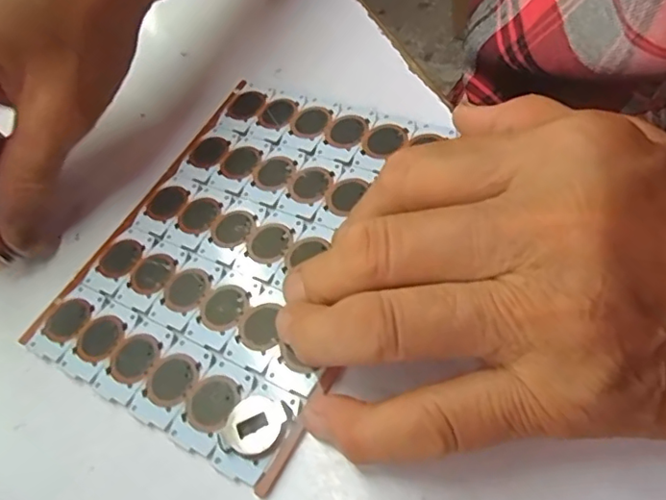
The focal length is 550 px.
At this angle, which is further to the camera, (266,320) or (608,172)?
(266,320)

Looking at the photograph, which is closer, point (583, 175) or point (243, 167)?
point (583, 175)

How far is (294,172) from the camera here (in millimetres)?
228

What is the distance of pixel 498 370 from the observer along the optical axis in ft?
0.44

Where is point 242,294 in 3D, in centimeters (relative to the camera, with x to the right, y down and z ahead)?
(-3.3, 1.6, 20.0)

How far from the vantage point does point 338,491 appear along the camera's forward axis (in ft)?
0.51

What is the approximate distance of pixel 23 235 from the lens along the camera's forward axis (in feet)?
0.73

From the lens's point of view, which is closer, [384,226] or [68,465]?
[384,226]

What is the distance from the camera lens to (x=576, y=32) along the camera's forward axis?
0.649 ft

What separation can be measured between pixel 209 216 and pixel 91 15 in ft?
0.28

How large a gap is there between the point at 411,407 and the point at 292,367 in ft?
0.17

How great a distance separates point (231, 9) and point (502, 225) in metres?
0.25

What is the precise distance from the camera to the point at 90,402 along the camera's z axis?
0.19 metres

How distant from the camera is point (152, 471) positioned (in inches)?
6.79

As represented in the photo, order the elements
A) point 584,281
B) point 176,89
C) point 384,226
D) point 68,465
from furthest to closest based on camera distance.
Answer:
point 176,89, point 68,465, point 384,226, point 584,281

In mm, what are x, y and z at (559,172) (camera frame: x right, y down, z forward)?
(53, -18, 129)

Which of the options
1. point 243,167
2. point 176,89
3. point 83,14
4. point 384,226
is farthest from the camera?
point 176,89

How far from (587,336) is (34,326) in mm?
192

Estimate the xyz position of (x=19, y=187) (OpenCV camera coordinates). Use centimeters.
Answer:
(-12.1, -2.4, 21.5)

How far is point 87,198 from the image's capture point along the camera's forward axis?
253mm

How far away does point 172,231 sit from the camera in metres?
0.23

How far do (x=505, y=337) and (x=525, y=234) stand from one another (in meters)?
0.03

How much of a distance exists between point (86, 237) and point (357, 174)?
0.387ft
